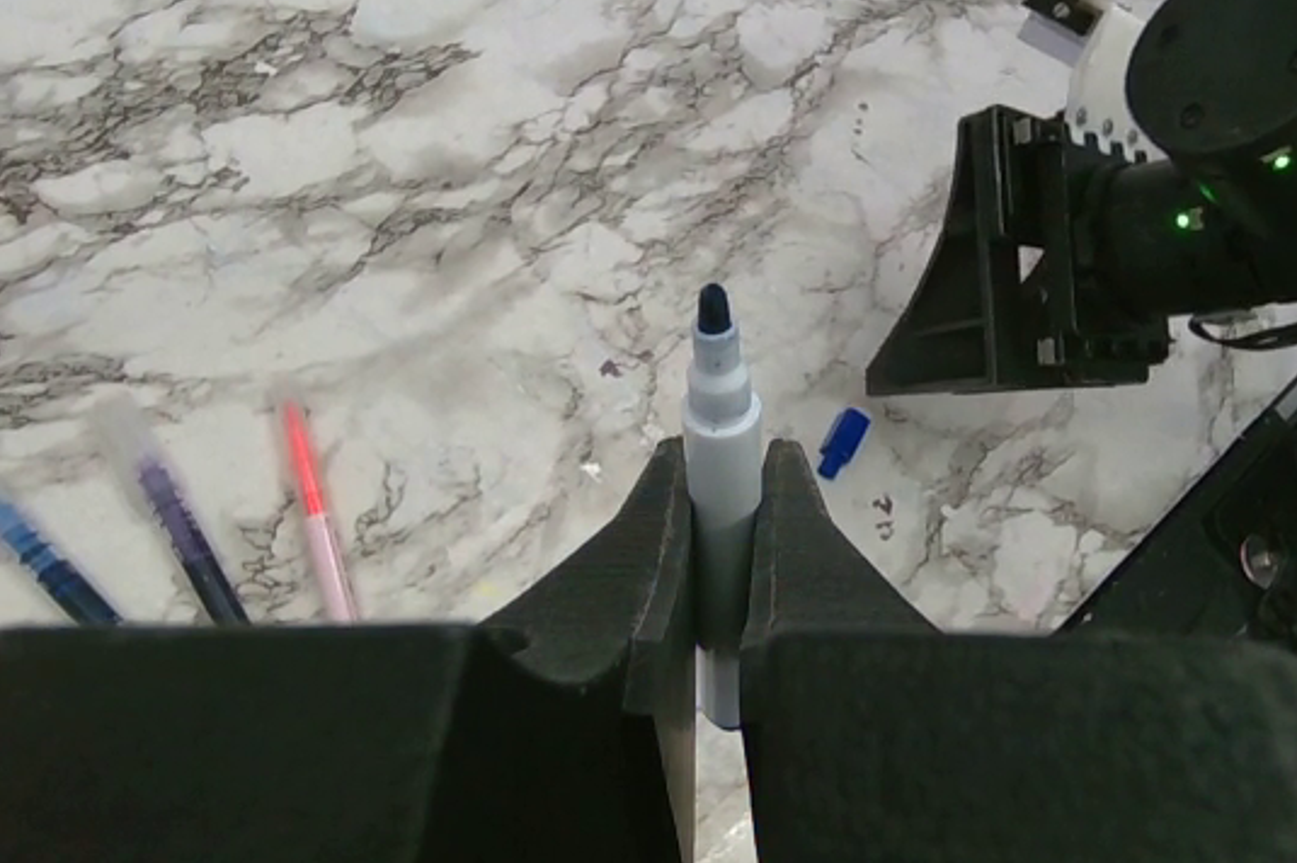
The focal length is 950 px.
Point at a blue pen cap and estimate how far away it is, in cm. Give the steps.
Position in the image: (852, 425)
Edge pixels: (826, 475), (859, 410)
Apparent size = √((859 − 826)² + (475 − 410)²) = 73 px
Physical size ≈ 3.3 cm
Depth = focal length × physical size ÷ apparent size = 950 × 3.3 ÷ 73 = 42.9 cm
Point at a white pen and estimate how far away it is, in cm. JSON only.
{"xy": [721, 408], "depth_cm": 10.4}
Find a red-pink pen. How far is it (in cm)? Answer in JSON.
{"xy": [323, 546], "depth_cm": 32.8}
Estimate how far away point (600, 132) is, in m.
0.457
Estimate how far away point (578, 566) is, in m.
0.093
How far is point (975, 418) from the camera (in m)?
0.471
